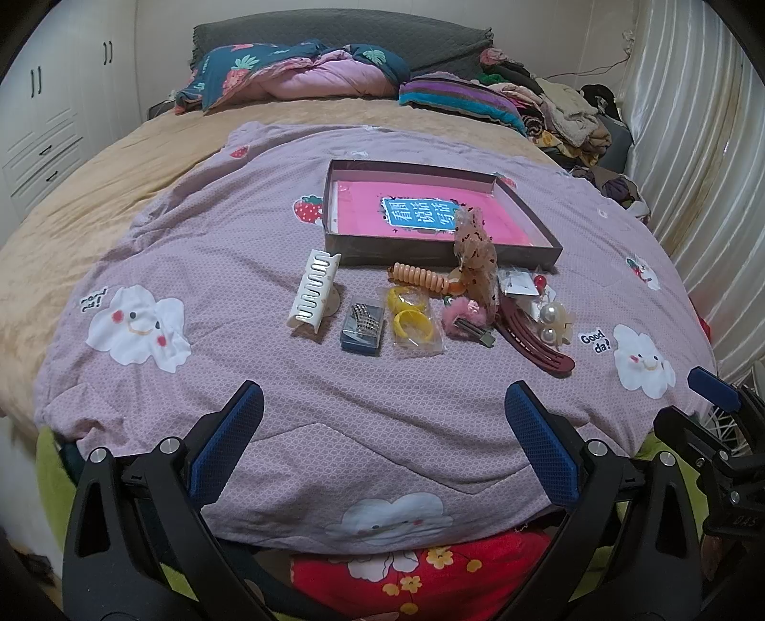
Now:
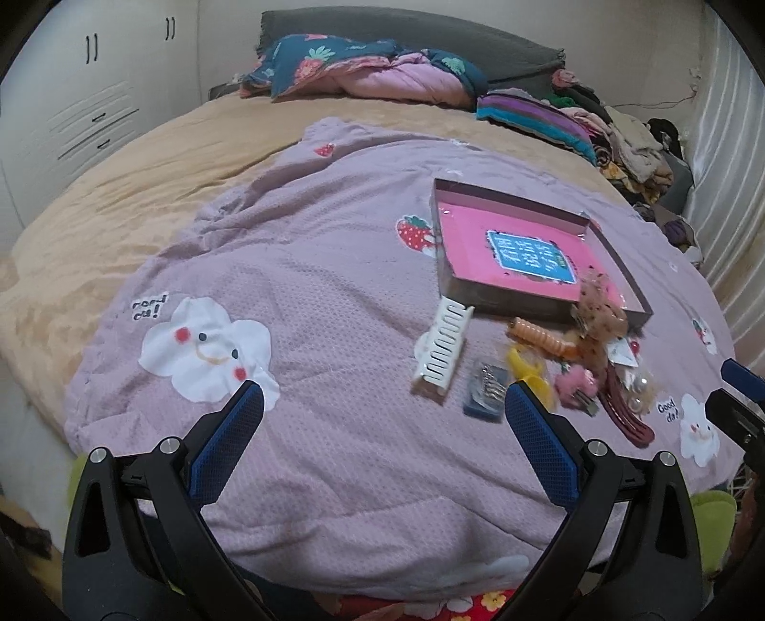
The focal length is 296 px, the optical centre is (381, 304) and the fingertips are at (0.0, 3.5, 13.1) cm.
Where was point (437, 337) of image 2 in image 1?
[306, 282]
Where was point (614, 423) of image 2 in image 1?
[520, 354]
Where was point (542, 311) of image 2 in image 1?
[430, 256]
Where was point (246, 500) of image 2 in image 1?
[159, 435]
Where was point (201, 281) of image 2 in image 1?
[132, 273]
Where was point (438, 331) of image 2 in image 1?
[307, 277]
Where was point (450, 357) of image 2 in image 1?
[318, 297]
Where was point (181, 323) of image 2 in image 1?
[117, 308]
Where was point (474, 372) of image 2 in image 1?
[349, 312]
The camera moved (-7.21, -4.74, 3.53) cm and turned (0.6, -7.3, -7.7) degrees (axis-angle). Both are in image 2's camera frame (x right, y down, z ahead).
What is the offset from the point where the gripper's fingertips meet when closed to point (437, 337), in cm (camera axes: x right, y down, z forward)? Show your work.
Match in image 1: (306, 282)
Lens distortion: small
Without the rotation = (306, 282) rotated by (-0.6, 7.3, 7.7) degrees = (348, 278)
Parallax in x = 348 - 437 = -89 px
Pixels from centre = 348 - 381 = -33 px
Depth = (focal length * move right - pixels from centre * move ahead) / parallax = (296 * (-7.21) - (-33) * 3.53) / (-89) = (-2134.16 - (-116.49)) / (-89) = -2017.67 / (-89) = 22.7 cm
Right of the camera = (x - centre x) * depth / focal length = (437 - 381) * 22.7 / 296 = 4.3 cm
Down from the camera = (y - centre y) * depth / focal length = (337 - 304) * 22.7 / 296 = 2.5 cm
Offset = (right, down, depth) - fingertips = (4.3, 2.5, 22.7) - (0.0, 3.5, 13.1) = (4.3, -1.0, 9.6) cm
If I closed now, would that point be between the fingertips? no
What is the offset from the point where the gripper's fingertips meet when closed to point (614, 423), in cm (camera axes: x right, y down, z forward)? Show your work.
Match in image 1: (520, 354)
Lens distortion: too large to triangulate
Depth ~ 20.6 cm
Right of the camera ~ 23.0 cm
Down from the camera ~ 11.8 cm
Offset = (right, down, depth) - fingertips = (23.0, 11.8, 20.6) - (0.0, 3.5, 13.1) = (23.0, 8.3, 7.5) cm
If I closed now, would that point be between the fingertips? no
